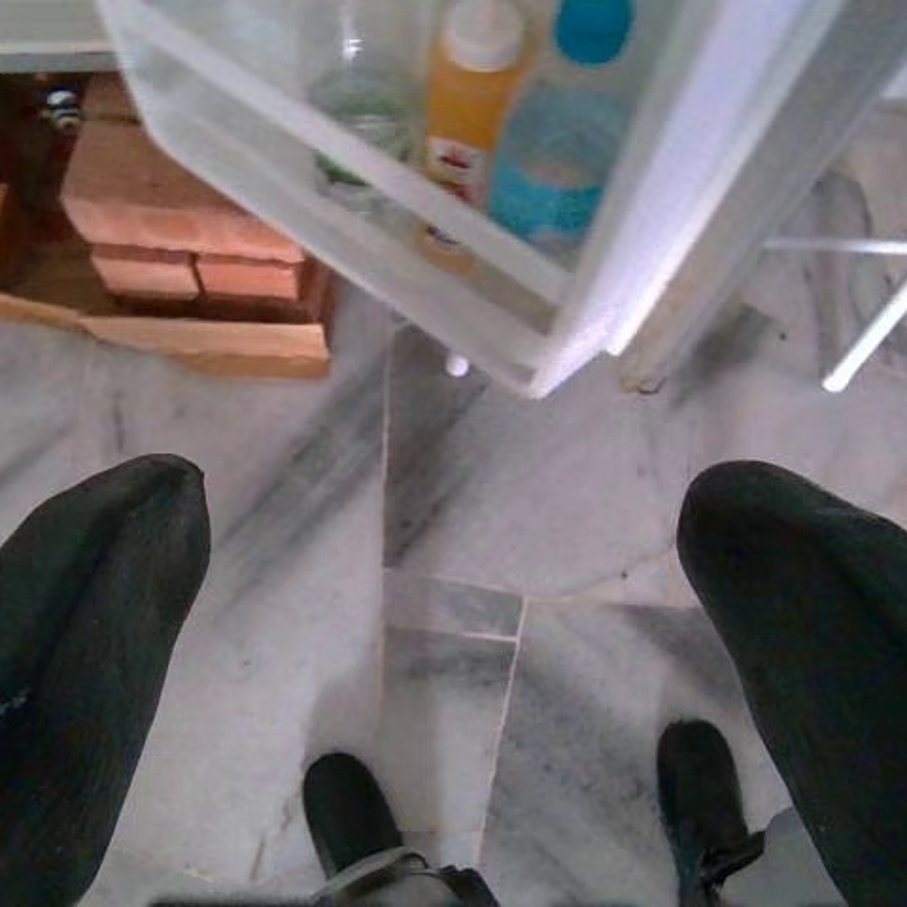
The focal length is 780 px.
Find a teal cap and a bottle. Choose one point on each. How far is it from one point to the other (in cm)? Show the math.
Teal cap: pixel (590, 27), depth ≈ 29.9 cm
Bottle: pixel (565, 127), depth ≈ 32.4 cm
Difference across the image ≈ 2.9 cm
Depth difference = 32.4 − 29.9 = 2.5 cm
Distance = √(difference across the image² + depth difference²) = √(2.9² + 2.5²) = 3.8 cm
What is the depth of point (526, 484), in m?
0.757
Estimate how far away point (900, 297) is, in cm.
70.4
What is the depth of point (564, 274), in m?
0.358
